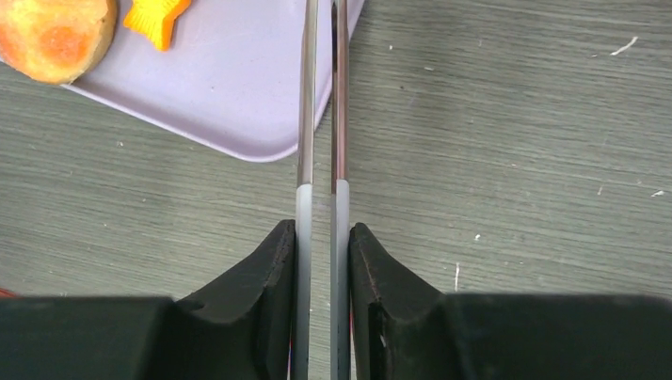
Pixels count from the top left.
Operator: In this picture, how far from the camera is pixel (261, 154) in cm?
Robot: around 21.1 centimetres
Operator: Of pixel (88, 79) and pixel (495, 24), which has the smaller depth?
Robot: pixel (495, 24)
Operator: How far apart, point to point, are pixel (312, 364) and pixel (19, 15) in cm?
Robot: around 24.0 centimetres
